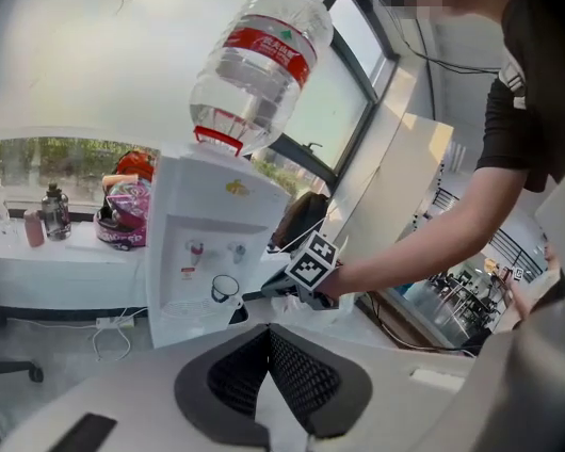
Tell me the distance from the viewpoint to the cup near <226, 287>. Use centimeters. 46.0 cm
